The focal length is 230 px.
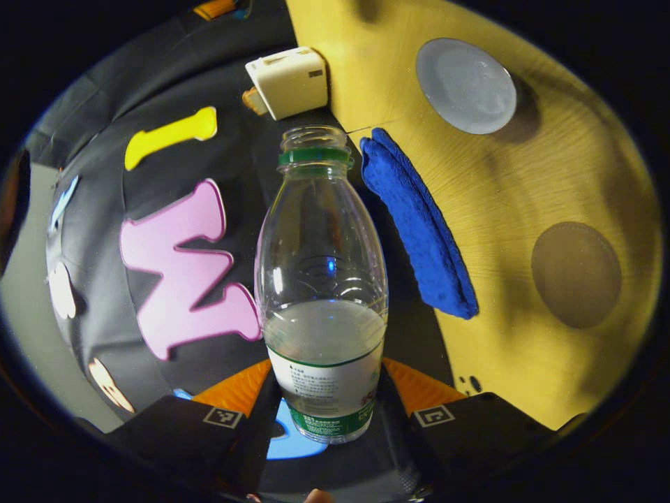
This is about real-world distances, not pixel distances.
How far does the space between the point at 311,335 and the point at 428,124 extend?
273mm

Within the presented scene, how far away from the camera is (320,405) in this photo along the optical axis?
91mm

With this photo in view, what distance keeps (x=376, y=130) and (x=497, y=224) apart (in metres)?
0.270

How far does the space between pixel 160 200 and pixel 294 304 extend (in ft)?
1.723

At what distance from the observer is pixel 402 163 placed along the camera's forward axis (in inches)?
12.39

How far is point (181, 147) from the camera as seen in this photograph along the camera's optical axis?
431 mm

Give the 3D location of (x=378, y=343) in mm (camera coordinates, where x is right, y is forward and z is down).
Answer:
(21, 97, 48)

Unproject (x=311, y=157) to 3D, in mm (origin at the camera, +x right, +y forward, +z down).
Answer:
(-9, 87, -44)

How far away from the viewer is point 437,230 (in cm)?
30.2

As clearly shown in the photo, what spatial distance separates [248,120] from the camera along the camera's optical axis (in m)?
0.475

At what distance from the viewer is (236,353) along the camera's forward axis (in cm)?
35.4

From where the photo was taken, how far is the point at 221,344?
353 mm

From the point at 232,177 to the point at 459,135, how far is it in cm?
43.7

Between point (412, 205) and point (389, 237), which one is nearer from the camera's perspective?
point (412, 205)

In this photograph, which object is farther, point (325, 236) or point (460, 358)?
point (460, 358)

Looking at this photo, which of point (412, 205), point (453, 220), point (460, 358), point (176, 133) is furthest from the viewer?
point (176, 133)

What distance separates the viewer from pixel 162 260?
36.5cm

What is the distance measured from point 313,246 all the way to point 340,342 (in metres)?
0.045

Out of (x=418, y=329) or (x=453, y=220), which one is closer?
(x=453, y=220)

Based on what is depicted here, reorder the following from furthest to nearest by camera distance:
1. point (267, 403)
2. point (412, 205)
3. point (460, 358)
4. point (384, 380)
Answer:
point (460, 358) > point (412, 205) > point (384, 380) > point (267, 403)

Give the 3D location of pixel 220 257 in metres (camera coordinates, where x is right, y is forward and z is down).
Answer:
(-0.212, 0.383, 0.012)

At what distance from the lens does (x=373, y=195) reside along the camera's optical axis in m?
0.461

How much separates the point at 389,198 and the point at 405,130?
164 mm
